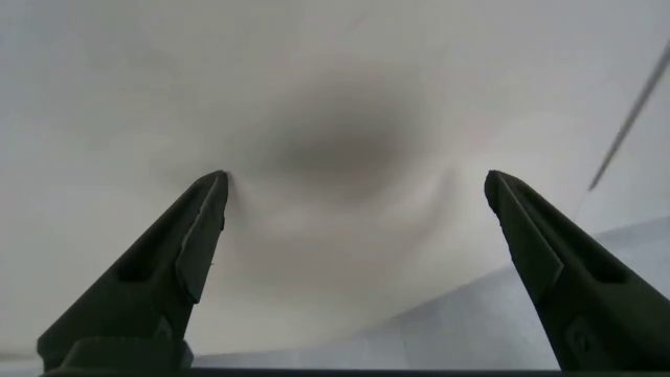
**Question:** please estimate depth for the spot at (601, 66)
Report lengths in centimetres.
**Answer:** 16.7 cm.

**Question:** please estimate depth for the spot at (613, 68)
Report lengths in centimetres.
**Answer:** 17.0 cm.

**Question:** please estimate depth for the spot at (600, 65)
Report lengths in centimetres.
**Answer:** 16.6 cm.

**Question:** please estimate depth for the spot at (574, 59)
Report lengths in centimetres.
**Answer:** 15.8 cm.

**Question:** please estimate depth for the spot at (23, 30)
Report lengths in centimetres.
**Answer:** 9.6 cm.

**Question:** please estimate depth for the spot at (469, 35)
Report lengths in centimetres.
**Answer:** 13.2 cm.

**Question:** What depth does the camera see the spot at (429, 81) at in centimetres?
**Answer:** 13.4 cm.

